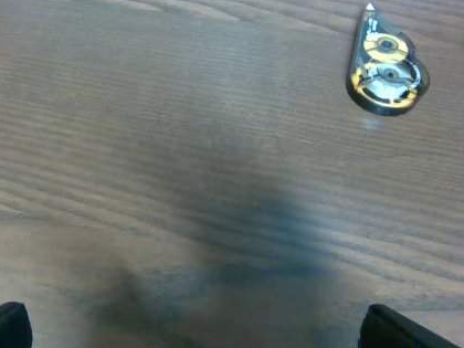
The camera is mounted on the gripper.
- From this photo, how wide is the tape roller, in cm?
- 5.6 centimeters.
